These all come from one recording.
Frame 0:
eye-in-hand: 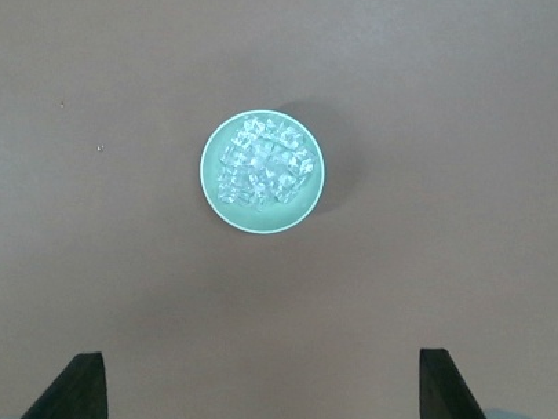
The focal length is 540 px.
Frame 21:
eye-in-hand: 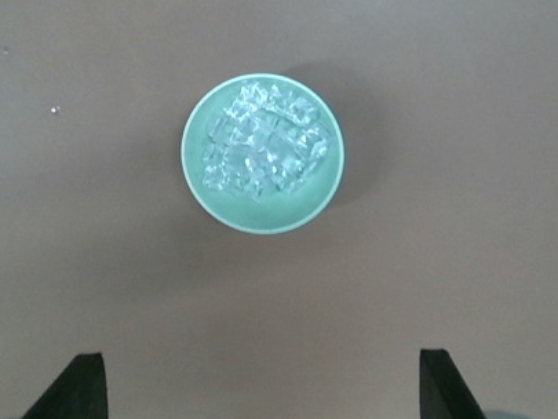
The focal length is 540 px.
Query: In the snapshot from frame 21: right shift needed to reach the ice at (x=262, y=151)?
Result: No
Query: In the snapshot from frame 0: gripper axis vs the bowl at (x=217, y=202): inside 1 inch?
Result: No
